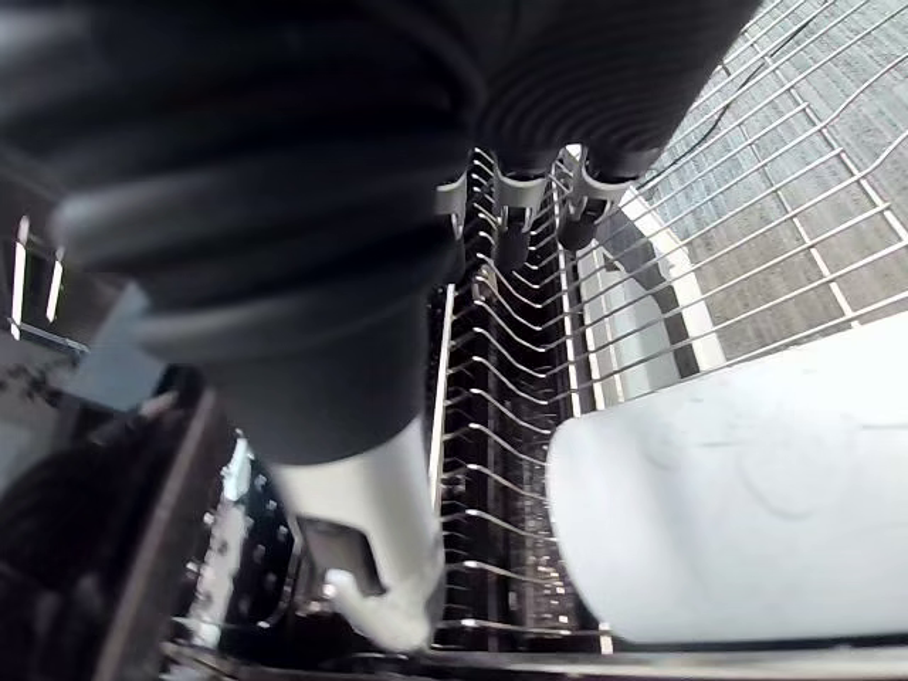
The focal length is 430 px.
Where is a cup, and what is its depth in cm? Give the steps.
Position in the image: (710, 483)
Edge pixels: (725, 369), (735, 641)
Apparent size = sqrt((735 - 725)^2 + (641 - 369)^2) = 272 px
Actual size: about 7.0 cm
Distance = focal length * actual size / apparent size = 430 * 7.0 / 272 = 11.1 cm
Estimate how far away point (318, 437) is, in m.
0.064
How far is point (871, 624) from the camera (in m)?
0.095
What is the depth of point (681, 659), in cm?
11.8
